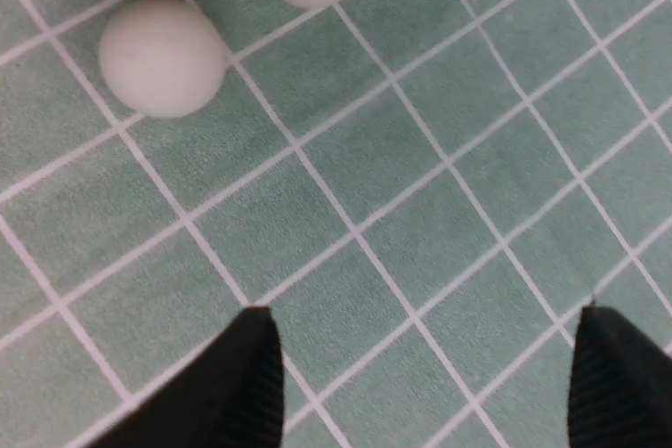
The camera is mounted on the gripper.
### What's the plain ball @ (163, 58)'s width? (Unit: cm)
3.9 cm

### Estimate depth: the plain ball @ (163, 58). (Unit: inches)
9.9 in

